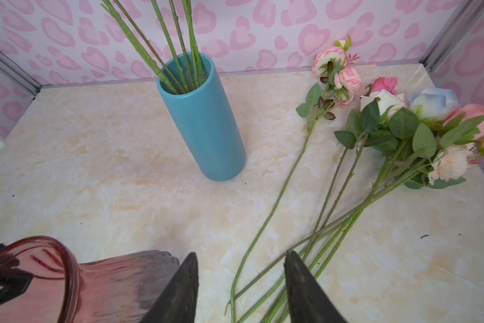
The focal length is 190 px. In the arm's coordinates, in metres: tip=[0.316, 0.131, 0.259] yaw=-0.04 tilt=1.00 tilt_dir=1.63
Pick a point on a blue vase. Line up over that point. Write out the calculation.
Blue vase: pixel (202, 124)
Going straight down, the gripper lands at: (261, 269)
Offset right in the image ≈ -0.057 m
Offset up in the image ≈ 0.147 m
Image right, in the arm's axes = (cos(yaw), sin(yaw)) = (cos(-0.04), sin(-0.04)) = (0.999, -0.040)
Image up, in the arm's axes = (-sin(yaw), cos(yaw)) = (0.040, 0.999)
Move = offset right * image right + offset up * image up = -0.057 * (0.999, -0.040) + 0.147 * (0.040, 0.999) = (-0.051, 0.149) m
New position = tip + move = (0.316, 0.131) + (-0.051, 0.149) = (0.265, 0.280) m
Distance to move = sqrt((-0.051)^2 + 0.149^2) = 0.157 m
Lined up before moving (within 0.02 m)? 0.157 >= 0.02, so no
